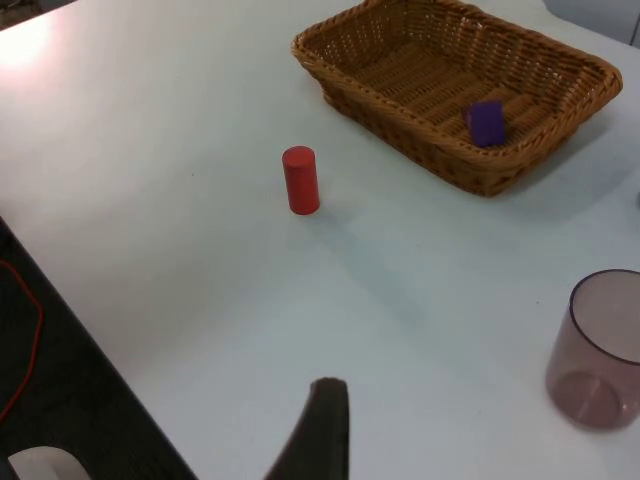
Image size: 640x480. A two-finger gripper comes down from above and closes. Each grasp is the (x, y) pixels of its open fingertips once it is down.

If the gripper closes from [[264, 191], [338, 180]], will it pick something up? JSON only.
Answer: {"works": true}

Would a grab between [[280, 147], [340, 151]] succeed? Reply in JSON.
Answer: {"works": false, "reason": "misses"}

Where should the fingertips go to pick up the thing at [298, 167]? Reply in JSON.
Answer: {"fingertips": [[273, 185], [328, 179]]}

